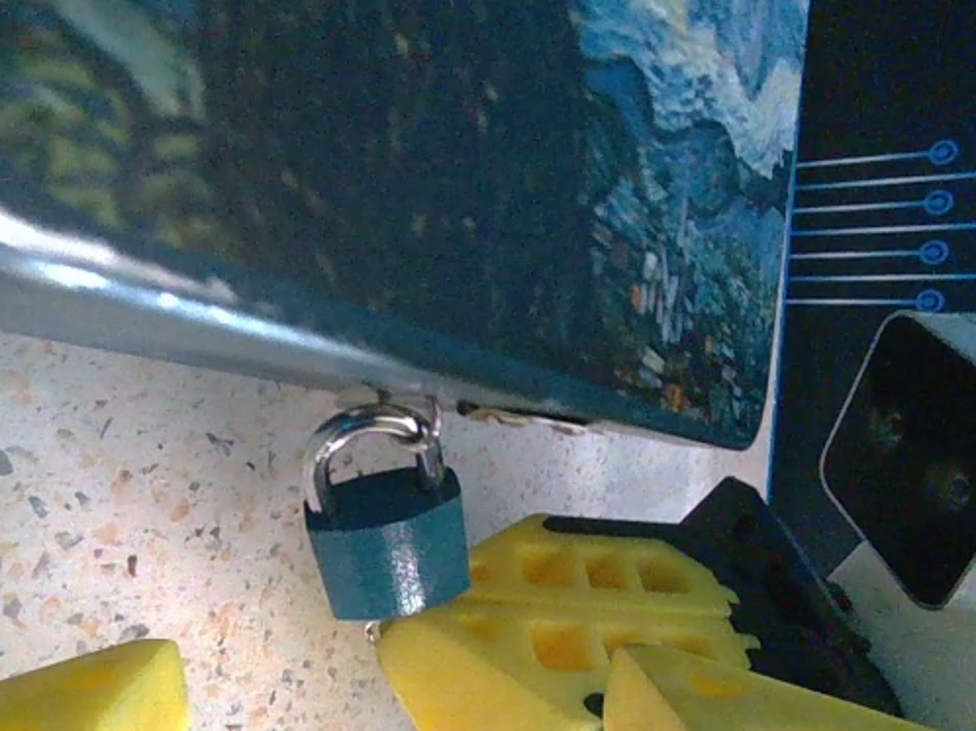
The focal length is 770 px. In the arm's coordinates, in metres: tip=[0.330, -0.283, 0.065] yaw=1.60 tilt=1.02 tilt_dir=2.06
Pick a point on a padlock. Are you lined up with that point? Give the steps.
Padlock: at (385, 543)
Where the gripper would land if lowered vertically: (123, 597)
Error right in the image ≈ 0.018 m
Error up in the image ≈ 0.011 m
Image right, in the arm's axes = (cos(yaw), sin(yaw)) = (cos(1.60), sin(1.60)) = (-0.029, 1.000)
Image up, in the arm's axes = (-sin(yaw), cos(yaw)) = (-1.000, -0.029)
Move = error right × image right + error up × image up = 0.018 × (-0.029, 1.000) + 0.011 × (-1.000, -0.029) = (-0.012, 0.018) m
Target = tip + move = (0.330, -0.283) + (-0.012, 0.018) = (0.318, -0.265) m
Length of the move = √((-0.012)² + 0.018²) = 0.022 m
Lined up (within 0.02 m)? 0.022 ≥ 0.02, so no
